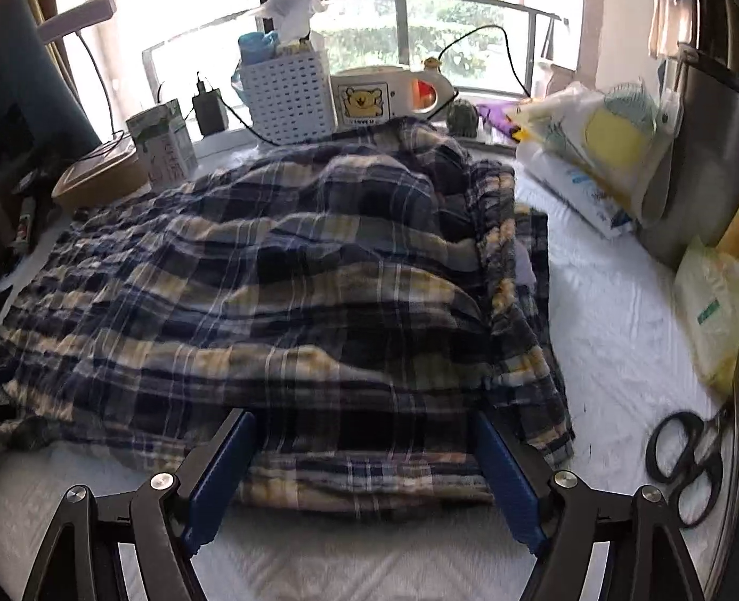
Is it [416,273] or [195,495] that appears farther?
[416,273]

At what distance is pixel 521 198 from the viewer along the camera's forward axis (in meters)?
0.229

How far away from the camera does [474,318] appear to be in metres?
0.118

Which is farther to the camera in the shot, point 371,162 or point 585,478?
point 371,162

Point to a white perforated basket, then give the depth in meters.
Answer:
(287, 97), 0.306 meters

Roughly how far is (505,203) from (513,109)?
0.138 meters

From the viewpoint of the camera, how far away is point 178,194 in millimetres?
242

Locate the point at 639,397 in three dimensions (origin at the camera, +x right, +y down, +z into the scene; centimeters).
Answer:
(12.9, 4.2, 11.1)

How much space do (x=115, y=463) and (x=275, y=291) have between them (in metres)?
0.121

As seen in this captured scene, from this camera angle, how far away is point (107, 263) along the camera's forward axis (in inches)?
7.56

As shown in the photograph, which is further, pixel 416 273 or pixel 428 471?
pixel 416 273

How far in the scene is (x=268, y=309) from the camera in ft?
0.452

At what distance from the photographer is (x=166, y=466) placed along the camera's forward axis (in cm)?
9.8

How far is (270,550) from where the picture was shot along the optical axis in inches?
3.55

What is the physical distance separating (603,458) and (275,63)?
41.3cm

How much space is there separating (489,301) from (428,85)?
343 mm

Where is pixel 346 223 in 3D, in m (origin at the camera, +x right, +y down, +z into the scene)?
(-0.010, -0.035, 0.146)

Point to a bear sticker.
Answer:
(362, 101)

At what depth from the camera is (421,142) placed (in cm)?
16.9
